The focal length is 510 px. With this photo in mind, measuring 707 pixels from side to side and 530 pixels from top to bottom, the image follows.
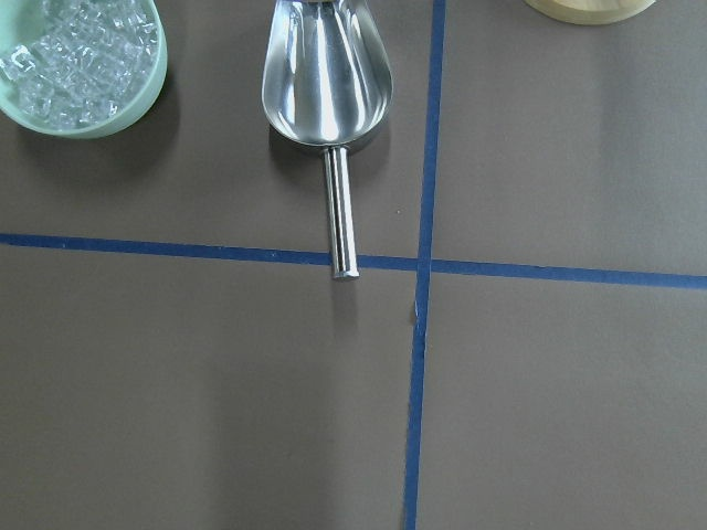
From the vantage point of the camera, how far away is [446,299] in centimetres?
39.5

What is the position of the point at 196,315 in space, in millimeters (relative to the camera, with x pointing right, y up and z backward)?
(-124, -41, -401)

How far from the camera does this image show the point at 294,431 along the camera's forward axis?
0.389 metres

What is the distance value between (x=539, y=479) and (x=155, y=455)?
290 mm

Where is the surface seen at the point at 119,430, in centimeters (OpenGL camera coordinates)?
(-18.1, -12.9, -39.3)

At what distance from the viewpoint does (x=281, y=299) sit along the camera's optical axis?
0.399 metres

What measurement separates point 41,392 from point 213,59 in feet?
0.983

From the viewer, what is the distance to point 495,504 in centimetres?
37.8

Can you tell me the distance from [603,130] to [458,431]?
26.0 centimetres

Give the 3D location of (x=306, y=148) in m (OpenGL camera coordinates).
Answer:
(-0.035, 0.083, -0.370)

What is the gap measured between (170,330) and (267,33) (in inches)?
10.00

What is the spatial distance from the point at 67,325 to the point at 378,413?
254 mm

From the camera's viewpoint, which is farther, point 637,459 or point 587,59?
point 587,59

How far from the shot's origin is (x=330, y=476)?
0.384 metres

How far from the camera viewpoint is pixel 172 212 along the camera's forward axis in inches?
16.11

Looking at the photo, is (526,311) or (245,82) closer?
(526,311)

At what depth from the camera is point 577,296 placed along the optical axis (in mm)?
391

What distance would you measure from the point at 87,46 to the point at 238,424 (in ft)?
1.016

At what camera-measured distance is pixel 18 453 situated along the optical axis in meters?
0.394

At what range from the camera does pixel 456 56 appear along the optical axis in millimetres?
414
